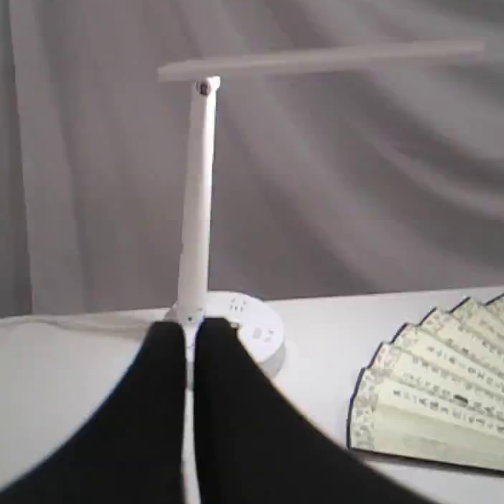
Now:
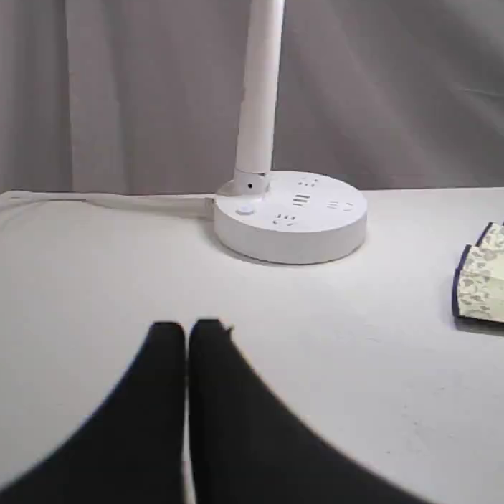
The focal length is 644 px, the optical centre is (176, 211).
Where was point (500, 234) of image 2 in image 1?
[388, 354]
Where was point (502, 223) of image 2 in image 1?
[390, 341]
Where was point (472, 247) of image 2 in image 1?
[365, 370]
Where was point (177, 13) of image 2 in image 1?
[121, 86]
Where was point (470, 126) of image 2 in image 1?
[387, 175]
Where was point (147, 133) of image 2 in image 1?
[96, 193]
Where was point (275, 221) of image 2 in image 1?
hidden
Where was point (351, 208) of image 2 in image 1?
[272, 337]
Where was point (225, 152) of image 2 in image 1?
[169, 208]
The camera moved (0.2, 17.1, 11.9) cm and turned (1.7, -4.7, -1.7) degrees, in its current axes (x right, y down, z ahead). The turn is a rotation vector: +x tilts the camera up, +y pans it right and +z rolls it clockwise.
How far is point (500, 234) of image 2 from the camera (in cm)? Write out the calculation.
Same point in image 1: (388, 354)
Lens distortion: small
Without the rotation = (388, 354) rotated by (-1.7, 4.7, 1.7) degrees = (445, 386)
Shift in y = 386 - 234 = 152 px
Pixels from centre = 386 - 211 = 175 px
Depth = (focal length × move down - pixels from centre × move ahead) / shift = (644 × 17.1 - 175 × 11.9) / 152 = (11012.4 - 2082.5) / 152 = 8929.9 / 152 = 58.7 cm
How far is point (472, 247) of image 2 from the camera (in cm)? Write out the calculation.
Same point in image 1: (365, 370)
Lens distortion: small
Without the rotation = (365, 370) rotated by (-1.7, 4.7, 1.7) degrees = (420, 402)
Shift in y = 402 - 247 = 155 px
Pixels from centre = 402 - 211 = 191 px
Depth = (focal length × move down - pixels from centre × move ahead) / shift = (644 × 17.1 - 191 × 11.9) / 155 = (11012.4 - 2272.9) / 155 = 8739.5 / 155 = 56.4 cm
